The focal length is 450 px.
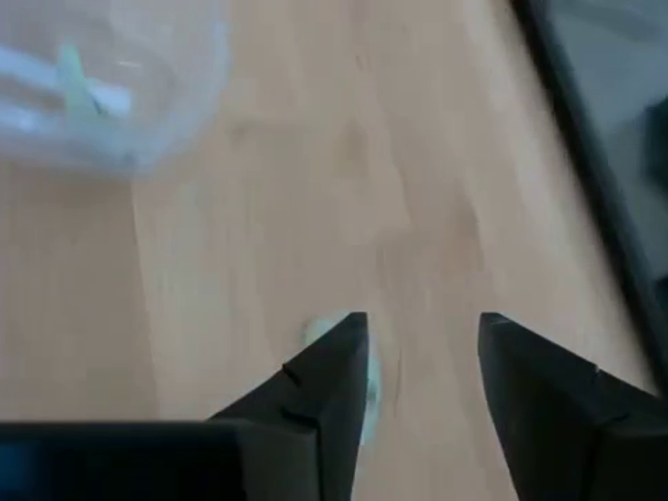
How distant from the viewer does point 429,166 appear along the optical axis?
0.27 meters

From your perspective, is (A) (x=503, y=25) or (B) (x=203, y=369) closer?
(B) (x=203, y=369)

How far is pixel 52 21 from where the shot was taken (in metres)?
0.21

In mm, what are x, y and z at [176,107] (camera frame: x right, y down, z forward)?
(-73, -67, 218)

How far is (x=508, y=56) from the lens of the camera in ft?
1.10

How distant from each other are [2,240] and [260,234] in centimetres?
9.6

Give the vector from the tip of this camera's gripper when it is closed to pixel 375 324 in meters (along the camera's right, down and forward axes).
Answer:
(0.000, 0.017, 0.114)

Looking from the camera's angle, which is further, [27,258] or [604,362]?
[604,362]

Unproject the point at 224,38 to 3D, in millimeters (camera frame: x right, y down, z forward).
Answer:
(-56, -111, 242)

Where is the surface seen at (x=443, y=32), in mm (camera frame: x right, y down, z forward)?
(78, -155, 313)

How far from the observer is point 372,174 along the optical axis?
0.25 meters

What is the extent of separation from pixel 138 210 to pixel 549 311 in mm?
233

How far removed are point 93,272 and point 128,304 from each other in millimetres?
18

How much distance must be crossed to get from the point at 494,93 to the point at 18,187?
11.15 inches

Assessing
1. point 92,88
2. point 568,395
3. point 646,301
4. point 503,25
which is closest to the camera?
point 568,395

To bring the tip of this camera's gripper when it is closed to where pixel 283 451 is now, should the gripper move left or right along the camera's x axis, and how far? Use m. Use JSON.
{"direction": "left", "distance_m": 0.026}

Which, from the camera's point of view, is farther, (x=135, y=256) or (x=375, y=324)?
(x=375, y=324)

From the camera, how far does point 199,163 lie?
8.43 inches

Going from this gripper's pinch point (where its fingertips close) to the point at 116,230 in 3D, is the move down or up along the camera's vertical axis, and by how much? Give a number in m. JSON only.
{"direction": "up", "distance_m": 0.027}

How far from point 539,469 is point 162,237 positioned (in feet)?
0.56

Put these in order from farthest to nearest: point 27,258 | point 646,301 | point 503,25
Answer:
point 503,25, point 646,301, point 27,258

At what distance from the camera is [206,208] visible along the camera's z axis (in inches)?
8.22

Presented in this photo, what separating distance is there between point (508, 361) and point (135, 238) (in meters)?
0.16

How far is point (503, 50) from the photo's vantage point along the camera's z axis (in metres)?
0.33

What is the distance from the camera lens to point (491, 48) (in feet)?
1.08

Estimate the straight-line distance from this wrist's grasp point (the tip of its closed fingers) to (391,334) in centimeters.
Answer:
11.8

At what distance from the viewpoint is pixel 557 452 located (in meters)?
0.07
